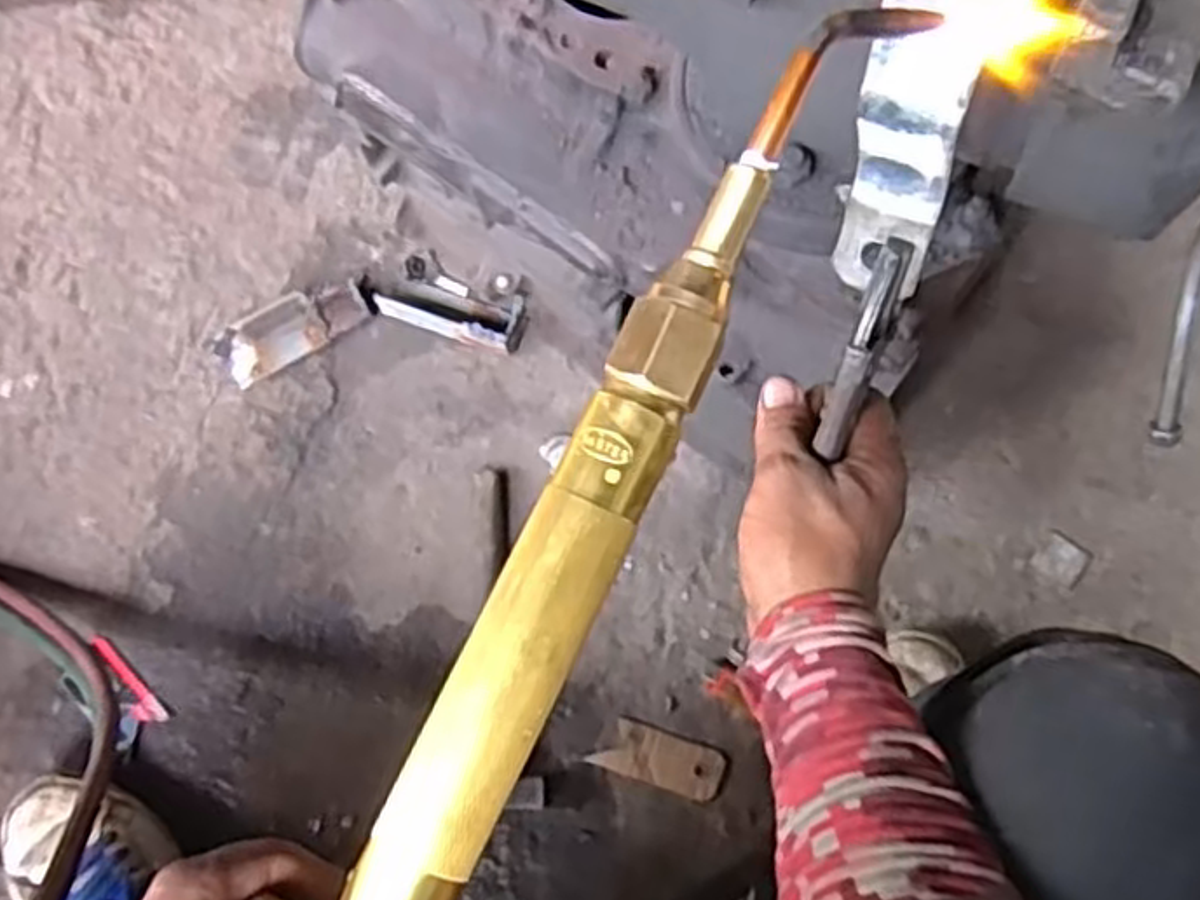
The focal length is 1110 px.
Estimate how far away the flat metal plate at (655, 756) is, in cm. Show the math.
Opposite edges: (592, 752), (717, 796)
Real size ≈ 9.9 cm
Size in pixels = sqrt((717 - 592)^2 + (796 - 752)^2) = 133 px
Depth = focal length * real size / size in pixels = 1110 * 9.9 / 133 = 82.6 cm
